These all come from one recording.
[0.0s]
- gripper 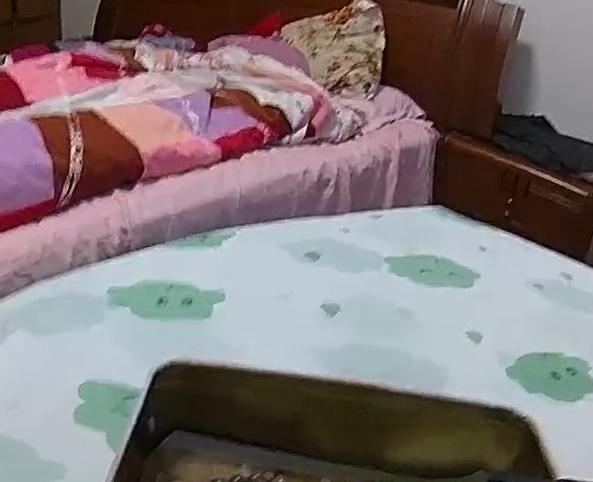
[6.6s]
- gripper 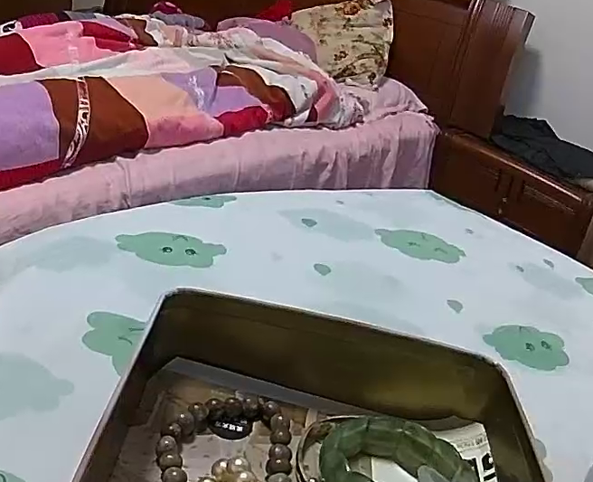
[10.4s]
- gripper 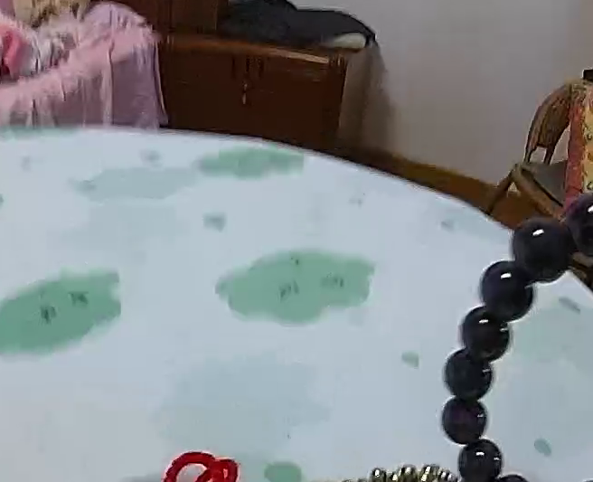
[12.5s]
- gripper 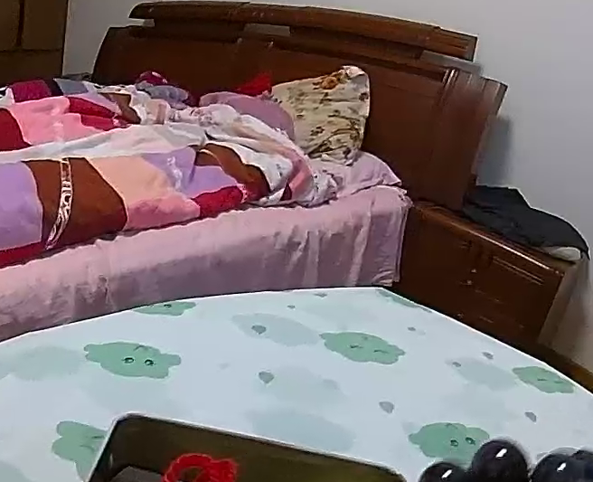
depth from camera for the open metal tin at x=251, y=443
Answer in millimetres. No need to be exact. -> 254 mm.
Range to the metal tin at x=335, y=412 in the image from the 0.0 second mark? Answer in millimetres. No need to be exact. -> 201 mm.
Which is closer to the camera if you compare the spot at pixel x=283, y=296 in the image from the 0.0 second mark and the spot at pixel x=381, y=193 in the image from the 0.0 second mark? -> The spot at pixel x=283, y=296 in the image from the 0.0 second mark.
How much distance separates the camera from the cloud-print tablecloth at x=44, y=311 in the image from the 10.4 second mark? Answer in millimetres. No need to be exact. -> 208 mm.
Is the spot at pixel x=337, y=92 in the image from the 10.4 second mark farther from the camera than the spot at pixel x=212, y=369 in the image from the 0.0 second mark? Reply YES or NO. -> YES.
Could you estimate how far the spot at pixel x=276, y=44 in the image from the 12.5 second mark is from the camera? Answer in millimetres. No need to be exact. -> 2212 mm.
